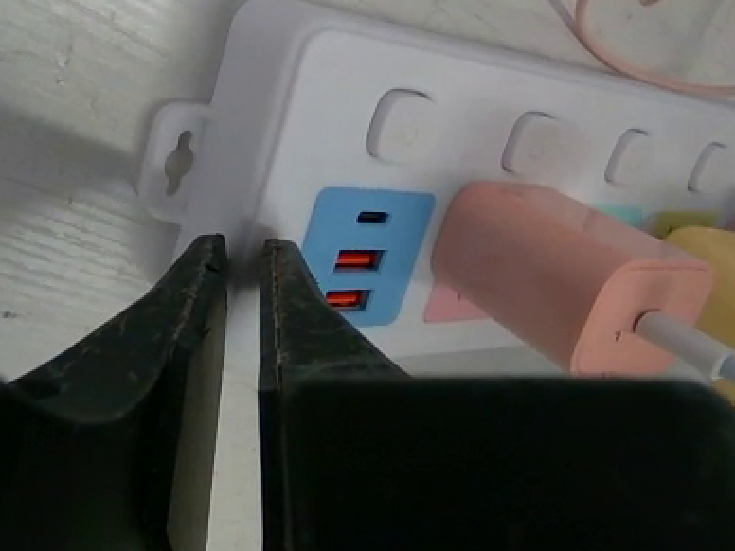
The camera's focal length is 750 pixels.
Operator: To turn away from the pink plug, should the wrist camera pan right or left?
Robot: Left.
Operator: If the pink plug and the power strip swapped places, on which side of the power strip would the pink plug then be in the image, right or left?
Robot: Left.
